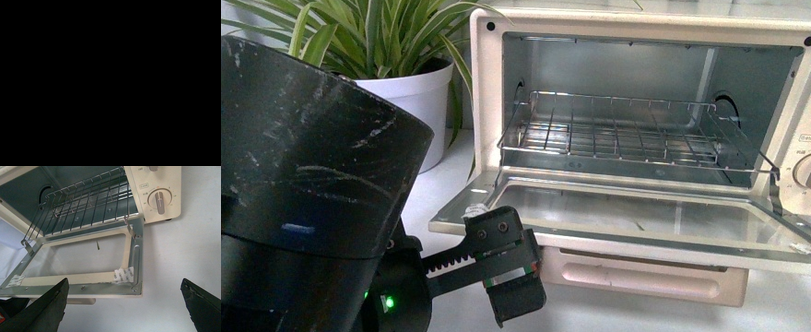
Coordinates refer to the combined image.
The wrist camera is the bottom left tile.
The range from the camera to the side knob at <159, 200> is 8.2 in.
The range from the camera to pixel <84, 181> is 16.0 in.
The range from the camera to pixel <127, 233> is 10.2 in.
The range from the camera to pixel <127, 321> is 8.5 in.
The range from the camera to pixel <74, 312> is 10.2 in.
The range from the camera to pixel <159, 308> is 8.2 in.
